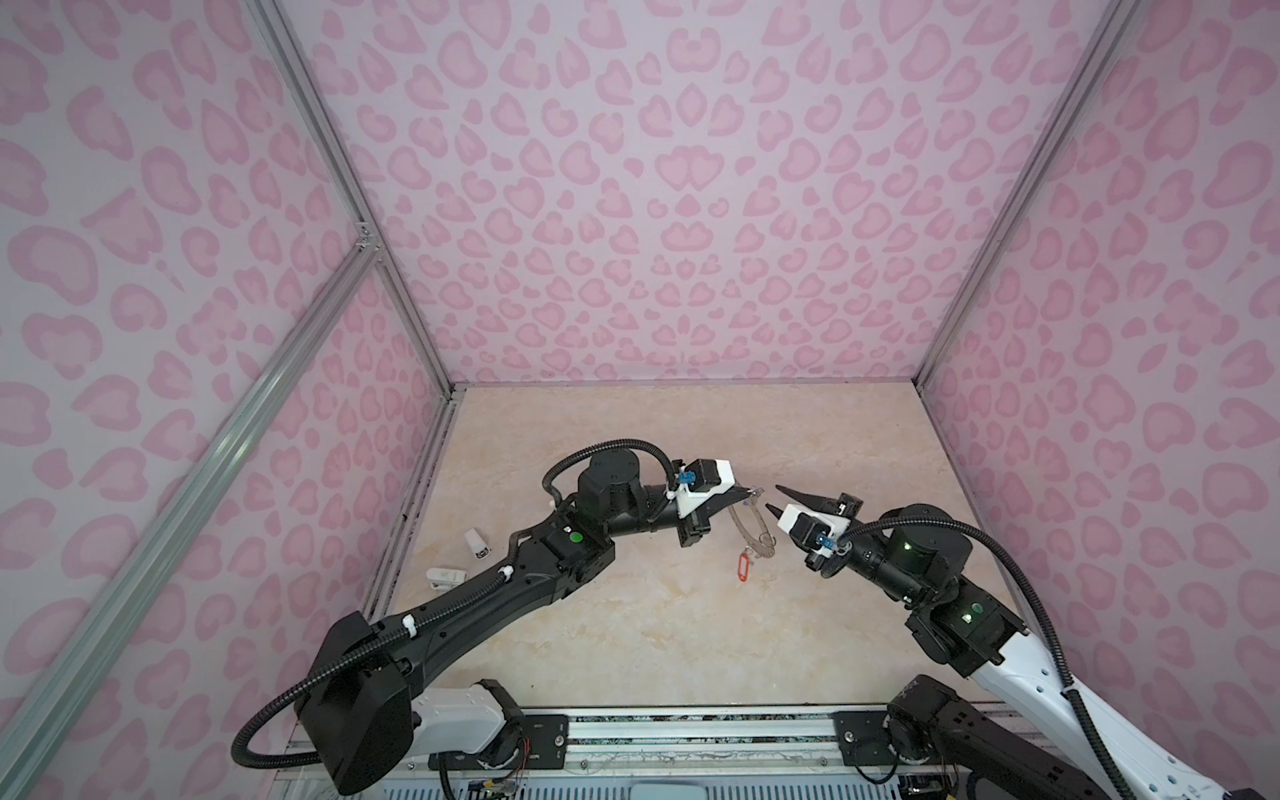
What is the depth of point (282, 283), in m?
0.75
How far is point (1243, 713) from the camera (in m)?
0.60
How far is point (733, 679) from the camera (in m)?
0.81
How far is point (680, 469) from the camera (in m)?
0.64
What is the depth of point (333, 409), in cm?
87.6
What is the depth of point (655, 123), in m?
0.84
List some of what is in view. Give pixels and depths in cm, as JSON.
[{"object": "aluminium front base rail", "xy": [753, 741], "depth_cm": 75.8}]
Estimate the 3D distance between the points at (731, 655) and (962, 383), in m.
0.80
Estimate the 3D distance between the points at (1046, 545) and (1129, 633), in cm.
18.4
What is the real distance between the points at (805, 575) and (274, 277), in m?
0.99
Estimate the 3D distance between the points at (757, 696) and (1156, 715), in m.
0.55
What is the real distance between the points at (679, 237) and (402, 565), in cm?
83.4
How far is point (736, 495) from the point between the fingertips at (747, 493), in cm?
2.8
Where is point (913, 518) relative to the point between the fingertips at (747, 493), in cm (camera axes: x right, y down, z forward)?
15.0, 0.7, -14.0
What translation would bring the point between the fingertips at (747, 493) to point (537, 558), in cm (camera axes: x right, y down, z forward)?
-25.0, 5.3, -12.5
